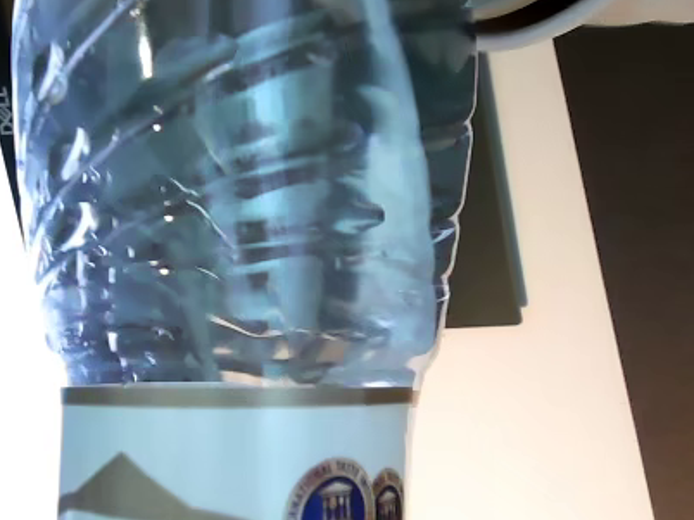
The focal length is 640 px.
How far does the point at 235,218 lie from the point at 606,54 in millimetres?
169

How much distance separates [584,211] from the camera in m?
0.221

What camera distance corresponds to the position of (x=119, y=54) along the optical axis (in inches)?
3.19

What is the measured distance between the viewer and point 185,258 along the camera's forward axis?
76 millimetres

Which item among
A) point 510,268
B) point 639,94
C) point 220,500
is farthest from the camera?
point 510,268

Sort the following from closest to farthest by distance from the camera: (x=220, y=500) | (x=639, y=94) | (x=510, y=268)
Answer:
(x=220, y=500)
(x=639, y=94)
(x=510, y=268)

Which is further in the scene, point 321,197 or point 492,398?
point 492,398

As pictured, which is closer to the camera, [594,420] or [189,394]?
[189,394]

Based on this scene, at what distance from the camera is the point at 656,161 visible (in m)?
0.198

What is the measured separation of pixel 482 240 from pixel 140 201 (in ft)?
0.645

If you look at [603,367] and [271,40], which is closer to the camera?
[271,40]

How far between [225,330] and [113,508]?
0.023m

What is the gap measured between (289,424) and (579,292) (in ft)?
0.603

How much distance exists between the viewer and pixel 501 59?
24.6cm

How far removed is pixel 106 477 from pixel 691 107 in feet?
0.596

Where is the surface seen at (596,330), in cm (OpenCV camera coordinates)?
(8.5, 2.5, 22.4)

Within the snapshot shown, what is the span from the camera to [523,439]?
0.253 metres

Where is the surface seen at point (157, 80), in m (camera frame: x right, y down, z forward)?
(-0.022, -0.021, 0.079)

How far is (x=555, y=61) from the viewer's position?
227 millimetres

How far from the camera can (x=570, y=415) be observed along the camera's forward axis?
9.24 inches

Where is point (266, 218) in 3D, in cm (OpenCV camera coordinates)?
(-0.9, -0.5, 7.5)

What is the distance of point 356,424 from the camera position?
2.66 inches
